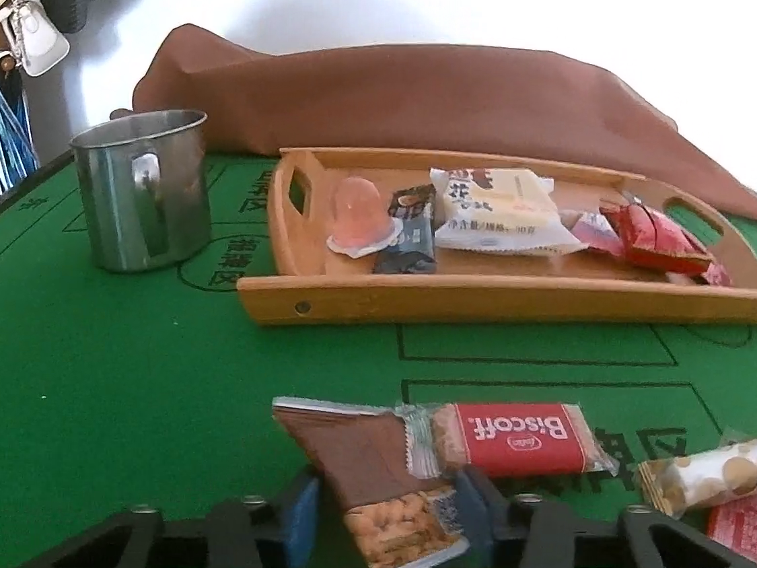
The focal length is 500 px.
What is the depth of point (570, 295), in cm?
25.7
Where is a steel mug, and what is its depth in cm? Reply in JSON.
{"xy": [144, 190], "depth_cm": 24.2}
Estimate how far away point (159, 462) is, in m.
0.18
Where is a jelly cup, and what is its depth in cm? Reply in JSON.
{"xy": [358, 215], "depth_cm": 29.1}
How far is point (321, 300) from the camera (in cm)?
24.1
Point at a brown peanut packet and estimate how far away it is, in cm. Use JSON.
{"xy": [383, 490], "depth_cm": 14.6}
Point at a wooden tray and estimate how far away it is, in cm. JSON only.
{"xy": [502, 298], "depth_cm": 25.4}
